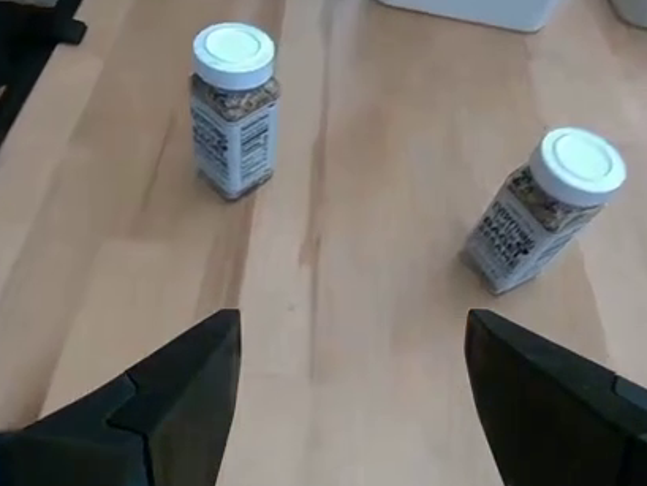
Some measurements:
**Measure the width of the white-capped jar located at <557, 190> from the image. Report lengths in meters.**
Maybe 0.048 m.

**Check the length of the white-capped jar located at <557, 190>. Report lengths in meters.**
Probably 0.106 m.

